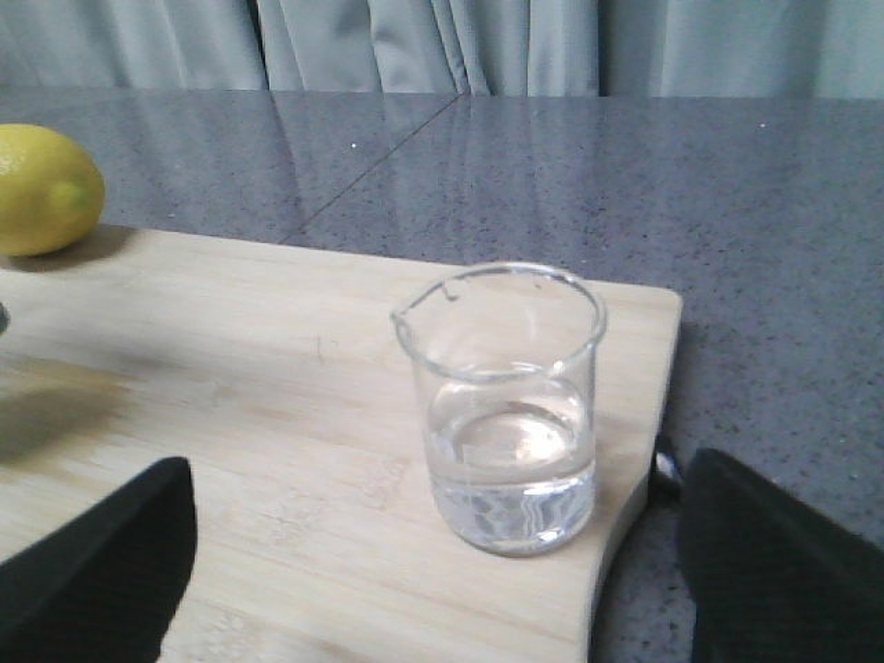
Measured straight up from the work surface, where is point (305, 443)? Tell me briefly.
Point (305, 443) is 1.8 cm above the work surface.

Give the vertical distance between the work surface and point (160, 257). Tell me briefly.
Measured up from the work surface, point (160, 257) is at 1.9 cm.

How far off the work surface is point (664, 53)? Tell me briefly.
Point (664, 53) is 3.1 cm above the work surface.

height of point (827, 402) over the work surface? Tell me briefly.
Relative to the work surface, the height of point (827, 402) is 0.0 cm.

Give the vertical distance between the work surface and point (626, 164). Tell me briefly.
Point (626, 164) is 0.0 cm above the work surface.

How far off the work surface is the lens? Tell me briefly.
The camera is 16.5 cm above the work surface.

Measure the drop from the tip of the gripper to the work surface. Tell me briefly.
The fingertips are 7.4 cm off the work surface.

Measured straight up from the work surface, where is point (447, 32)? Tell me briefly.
Relative to the work surface, the height of point (447, 32) is 5.1 cm.

